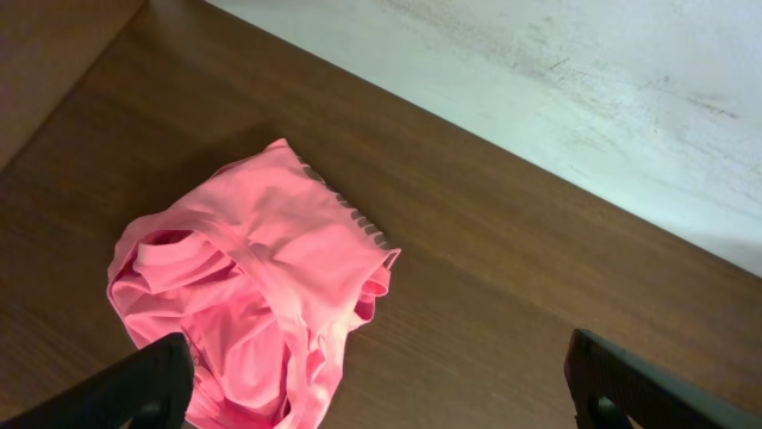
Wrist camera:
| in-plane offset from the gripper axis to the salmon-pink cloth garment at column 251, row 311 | 108 mm to the left, 142 mm down. |
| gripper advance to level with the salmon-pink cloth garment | 183 mm. |
